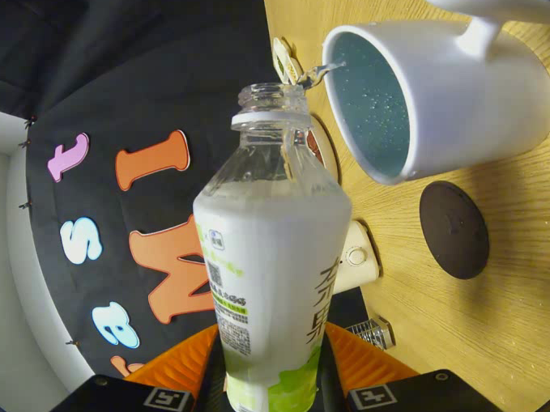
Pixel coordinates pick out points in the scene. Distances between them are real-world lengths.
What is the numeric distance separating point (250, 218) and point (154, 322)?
885mm

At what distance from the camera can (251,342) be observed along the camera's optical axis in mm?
94

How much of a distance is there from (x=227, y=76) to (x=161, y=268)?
0.759 metres

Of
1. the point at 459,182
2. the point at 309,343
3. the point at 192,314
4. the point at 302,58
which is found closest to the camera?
the point at 309,343

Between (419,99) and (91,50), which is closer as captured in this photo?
(419,99)

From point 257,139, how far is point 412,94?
0.199ft

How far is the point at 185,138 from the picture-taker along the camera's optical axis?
0.794m

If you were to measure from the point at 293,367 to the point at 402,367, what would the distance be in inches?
1.93

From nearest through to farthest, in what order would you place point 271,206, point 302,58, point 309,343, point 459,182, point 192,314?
point 271,206, point 309,343, point 459,182, point 302,58, point 192,314

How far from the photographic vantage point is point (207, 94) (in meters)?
0.811

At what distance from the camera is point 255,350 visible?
3.75 inches

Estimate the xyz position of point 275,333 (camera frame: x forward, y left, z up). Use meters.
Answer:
(0.092, 0.000, -0.056)

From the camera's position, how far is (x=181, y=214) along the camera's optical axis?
2.480ft

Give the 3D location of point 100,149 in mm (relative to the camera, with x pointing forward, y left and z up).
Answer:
(845, 673, 257)

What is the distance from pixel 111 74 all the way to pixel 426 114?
1309 mm

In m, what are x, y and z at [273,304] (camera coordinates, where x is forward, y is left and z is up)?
(0.087, 0.000, -0.040)

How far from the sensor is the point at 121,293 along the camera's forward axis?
763 millimetres

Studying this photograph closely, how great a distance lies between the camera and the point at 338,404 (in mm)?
63

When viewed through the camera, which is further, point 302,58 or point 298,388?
point 302,58

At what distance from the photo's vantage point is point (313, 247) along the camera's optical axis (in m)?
0.083

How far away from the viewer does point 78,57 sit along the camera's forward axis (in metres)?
0.839

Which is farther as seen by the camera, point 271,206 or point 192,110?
point 192,110

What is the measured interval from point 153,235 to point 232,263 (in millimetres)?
759
